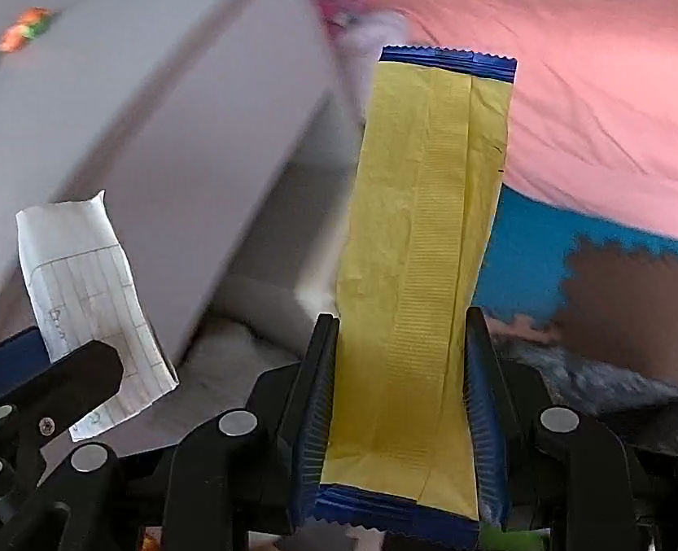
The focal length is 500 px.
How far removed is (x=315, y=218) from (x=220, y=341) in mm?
280

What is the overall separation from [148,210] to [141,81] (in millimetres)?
87

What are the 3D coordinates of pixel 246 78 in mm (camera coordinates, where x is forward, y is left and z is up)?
(380, 78, 157)

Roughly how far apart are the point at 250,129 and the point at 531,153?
22.64 inches

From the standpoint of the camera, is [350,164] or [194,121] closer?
[194,121]

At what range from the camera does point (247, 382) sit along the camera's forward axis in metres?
0.742

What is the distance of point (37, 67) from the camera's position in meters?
0.391

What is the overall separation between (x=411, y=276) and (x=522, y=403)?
4.2 cm

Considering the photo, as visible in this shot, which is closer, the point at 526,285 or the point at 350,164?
the point at 350,164

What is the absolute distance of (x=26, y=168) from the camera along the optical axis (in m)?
0.290

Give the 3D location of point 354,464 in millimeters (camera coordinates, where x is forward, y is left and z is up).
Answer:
(108, -3, -43)

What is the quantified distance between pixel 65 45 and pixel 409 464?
1.581 feet

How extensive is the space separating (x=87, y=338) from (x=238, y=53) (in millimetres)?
292

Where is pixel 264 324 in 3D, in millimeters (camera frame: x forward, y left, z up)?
(736, 111, -73)

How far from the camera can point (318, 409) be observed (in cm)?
9.5

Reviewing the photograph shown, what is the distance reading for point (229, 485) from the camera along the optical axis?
69mm

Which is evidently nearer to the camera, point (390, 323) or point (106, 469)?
point (106, 469)

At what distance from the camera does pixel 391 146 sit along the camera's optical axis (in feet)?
0.444

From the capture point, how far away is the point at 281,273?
22.93 inches

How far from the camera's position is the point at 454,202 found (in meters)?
0.125

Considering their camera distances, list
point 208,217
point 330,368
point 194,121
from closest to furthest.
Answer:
point 330,368
point 194,121
point 208,217

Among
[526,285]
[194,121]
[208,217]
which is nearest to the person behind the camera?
[194,121]

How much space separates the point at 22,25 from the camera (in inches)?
17.14
